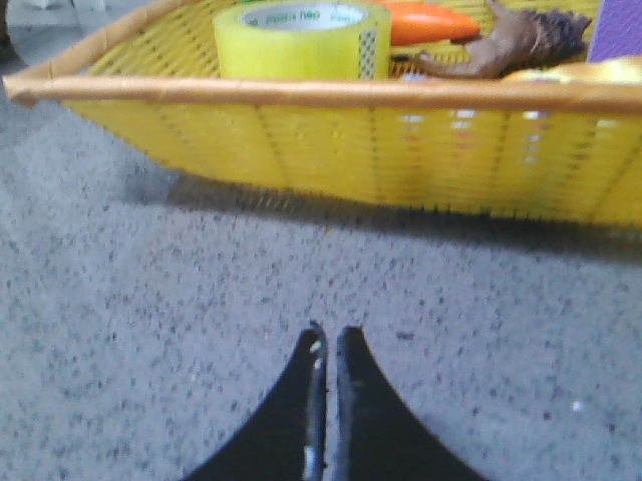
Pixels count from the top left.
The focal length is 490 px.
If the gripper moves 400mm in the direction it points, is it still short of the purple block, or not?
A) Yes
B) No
B) No
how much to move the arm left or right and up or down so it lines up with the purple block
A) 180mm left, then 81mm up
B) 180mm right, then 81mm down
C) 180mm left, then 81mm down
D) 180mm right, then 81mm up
D) 180mm right, then 81mm up
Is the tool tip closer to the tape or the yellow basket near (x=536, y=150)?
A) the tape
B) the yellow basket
B) the yellow basket
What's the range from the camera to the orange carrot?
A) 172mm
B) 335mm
B) 335mm
